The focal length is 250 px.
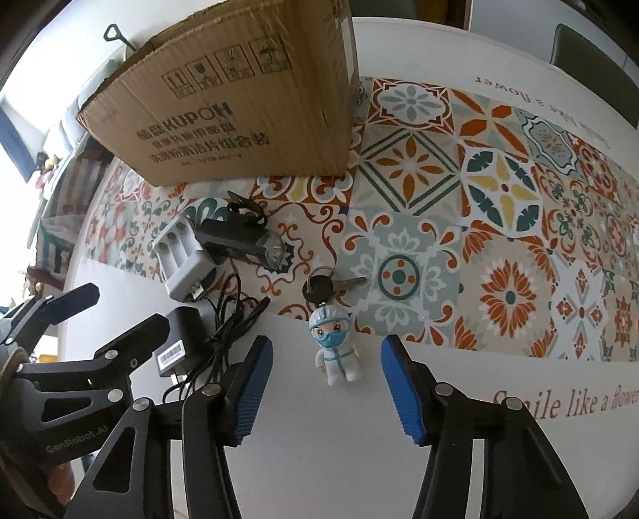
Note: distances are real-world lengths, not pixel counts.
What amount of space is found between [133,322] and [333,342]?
21.8 centimetres

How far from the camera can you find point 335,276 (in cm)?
18.0

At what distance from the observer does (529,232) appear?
6.18 inches

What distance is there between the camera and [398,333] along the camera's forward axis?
0.520ft

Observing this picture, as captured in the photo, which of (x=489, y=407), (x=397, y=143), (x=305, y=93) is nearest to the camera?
(x=489, y=407)

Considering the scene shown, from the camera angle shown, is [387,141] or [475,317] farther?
[387,141]

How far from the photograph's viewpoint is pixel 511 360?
0.133 m

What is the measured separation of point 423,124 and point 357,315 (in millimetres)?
195

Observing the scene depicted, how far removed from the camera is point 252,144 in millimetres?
170

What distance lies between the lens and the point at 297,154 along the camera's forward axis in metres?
0.179

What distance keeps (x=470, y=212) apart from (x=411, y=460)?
0.636ft

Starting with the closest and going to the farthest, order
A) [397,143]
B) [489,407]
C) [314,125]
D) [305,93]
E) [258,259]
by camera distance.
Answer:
[489,407] < [305,93] < [314,125] < [258,259] < [397,143]

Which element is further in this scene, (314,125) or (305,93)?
(314,125)

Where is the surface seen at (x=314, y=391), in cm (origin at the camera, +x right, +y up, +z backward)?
(-0.4, -9.1, -15.7)

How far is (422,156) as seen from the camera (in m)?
0.198

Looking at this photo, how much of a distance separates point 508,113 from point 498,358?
10.83 inches

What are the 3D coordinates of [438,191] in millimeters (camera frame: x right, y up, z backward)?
(97, 57, -184)

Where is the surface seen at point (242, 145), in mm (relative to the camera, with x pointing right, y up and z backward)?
(-59, 88, -171)

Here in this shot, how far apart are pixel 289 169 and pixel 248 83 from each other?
90 mm

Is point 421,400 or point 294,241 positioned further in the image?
point 294,241

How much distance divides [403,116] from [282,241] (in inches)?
6.99

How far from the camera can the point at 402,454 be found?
0.425 ft

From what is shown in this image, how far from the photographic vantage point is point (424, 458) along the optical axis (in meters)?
0.125
